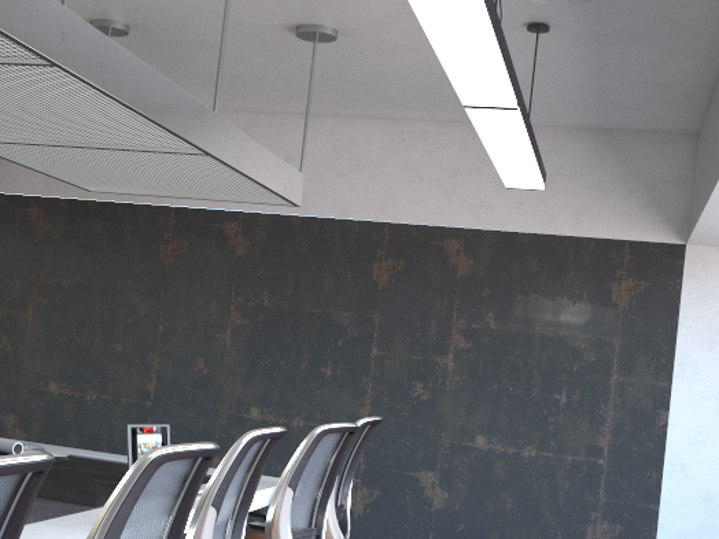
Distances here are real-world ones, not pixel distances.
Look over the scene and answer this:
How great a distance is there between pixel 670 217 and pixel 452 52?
5.57 m

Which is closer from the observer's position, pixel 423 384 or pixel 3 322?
pixel 423 384

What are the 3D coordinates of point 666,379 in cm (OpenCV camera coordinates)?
(222, 80, 914)

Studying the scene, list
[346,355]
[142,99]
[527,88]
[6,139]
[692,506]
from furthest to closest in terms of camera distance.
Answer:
1. [346,355]
2. [692,506]
3. [527,88]
4. [6,139]
5. [142,99]

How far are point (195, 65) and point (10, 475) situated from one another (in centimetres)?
646

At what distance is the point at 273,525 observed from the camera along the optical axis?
4.87 metres

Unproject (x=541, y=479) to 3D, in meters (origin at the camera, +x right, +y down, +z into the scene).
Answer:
(1.35, 1.57, 9.24)

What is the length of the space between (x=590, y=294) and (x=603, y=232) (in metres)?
0.47

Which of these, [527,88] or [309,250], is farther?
[309,250]

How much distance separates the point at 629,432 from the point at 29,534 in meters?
6.16

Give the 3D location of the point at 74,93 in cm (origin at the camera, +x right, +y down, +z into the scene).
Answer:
(-108, -67, 457)

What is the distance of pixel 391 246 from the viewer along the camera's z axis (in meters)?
9.64

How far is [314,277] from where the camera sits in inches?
383

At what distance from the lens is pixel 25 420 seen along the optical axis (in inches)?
398

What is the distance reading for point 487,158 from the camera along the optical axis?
9554 millimetres

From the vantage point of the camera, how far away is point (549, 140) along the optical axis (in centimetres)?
948

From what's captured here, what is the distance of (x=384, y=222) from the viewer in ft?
31.7

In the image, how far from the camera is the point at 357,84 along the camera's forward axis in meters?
8.61

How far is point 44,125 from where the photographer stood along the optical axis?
5.34m

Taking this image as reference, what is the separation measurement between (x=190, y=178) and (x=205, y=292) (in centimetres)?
337

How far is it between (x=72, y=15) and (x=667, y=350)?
20.3 ft

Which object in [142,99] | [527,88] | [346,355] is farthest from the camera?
[346,355]

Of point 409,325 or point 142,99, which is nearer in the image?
point 142,99
